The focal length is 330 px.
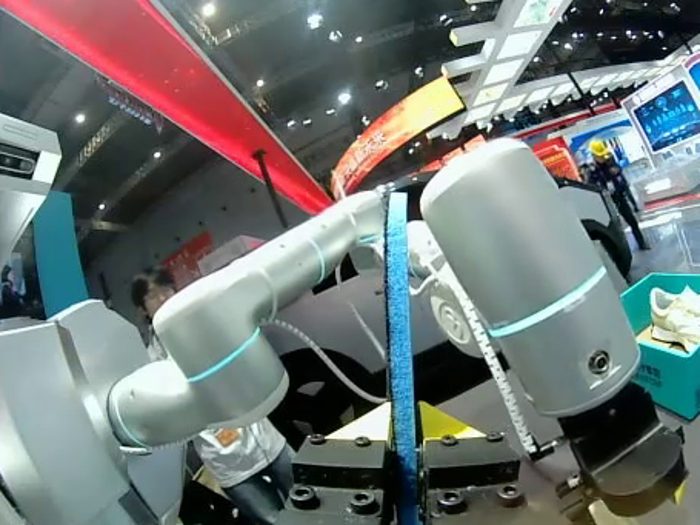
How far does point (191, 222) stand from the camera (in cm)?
656.7

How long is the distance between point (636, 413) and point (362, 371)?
2658mm

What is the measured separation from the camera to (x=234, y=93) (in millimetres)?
4837

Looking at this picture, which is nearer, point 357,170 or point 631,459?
point 631,459

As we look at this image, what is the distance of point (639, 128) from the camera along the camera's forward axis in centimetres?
488.7

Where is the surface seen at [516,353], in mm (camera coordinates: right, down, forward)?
(100, 55, 174)

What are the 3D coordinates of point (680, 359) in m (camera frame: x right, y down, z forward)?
(0.502, 0.143, 0.288)

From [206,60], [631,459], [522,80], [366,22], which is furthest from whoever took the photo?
[522,80]

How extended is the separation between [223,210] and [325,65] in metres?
3.53

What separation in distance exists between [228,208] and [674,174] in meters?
8.90

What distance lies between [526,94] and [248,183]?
669.7 centimetres

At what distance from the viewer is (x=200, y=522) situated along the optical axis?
3.884 feet

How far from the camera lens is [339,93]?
19.753 ft

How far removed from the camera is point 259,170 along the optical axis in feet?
21.36

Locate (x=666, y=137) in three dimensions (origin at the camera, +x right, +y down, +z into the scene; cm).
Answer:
(669.9, -302.5, 419.1)

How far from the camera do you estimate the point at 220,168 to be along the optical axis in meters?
6.64

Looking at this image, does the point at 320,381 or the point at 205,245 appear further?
the point at 205,245

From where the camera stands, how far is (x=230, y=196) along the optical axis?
658.1 cm

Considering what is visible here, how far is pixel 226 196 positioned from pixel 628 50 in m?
10.45

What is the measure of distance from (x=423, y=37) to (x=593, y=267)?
6691 mm

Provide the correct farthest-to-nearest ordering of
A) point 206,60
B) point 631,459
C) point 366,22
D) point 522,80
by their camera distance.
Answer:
point 522,80, point 366,22, point 206,60, point 631,459

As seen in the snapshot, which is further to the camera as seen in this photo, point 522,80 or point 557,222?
point 522,80

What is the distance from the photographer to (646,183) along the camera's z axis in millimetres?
4278
